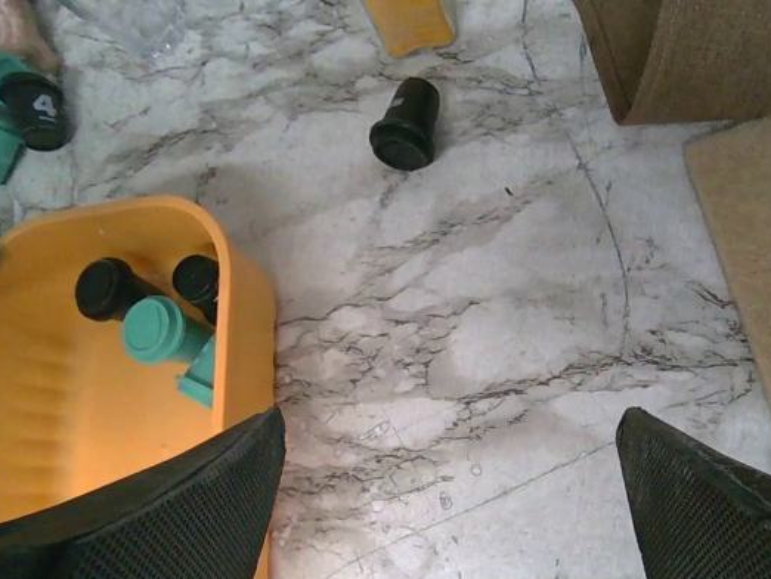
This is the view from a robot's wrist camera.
- What's the forward offset of the shallow orange plastic storage basket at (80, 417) from the fingertips along the tool axis?
- 11.3 cm.
- tcp to the brown cloth at (678, 59) along the approach axis, how far
- 18.9 cm.
- does the gripper need to shift left to line up with the shallow orange plastic storage basket
- Yes.
- The brown cloth at (678, 59) sits on which side of the fingers, left or right?
- Right.
